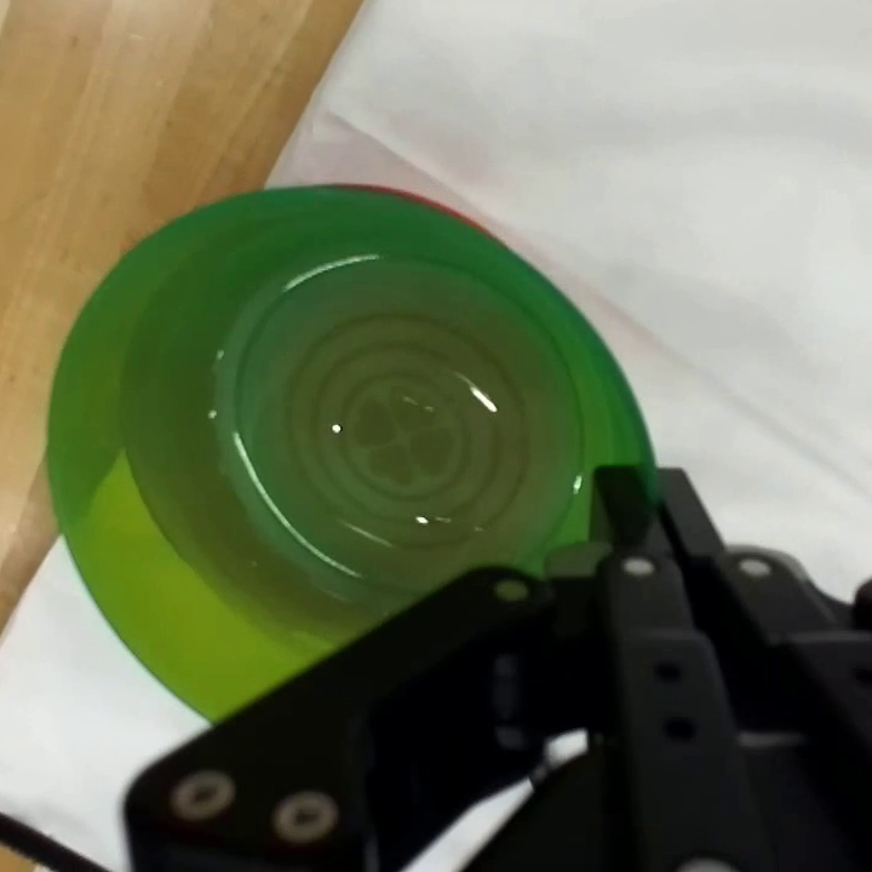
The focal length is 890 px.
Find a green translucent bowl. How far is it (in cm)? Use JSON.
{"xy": [345, 407], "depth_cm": 20.2}
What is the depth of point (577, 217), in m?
0.25
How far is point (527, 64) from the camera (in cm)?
24.2
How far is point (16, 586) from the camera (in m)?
0.32
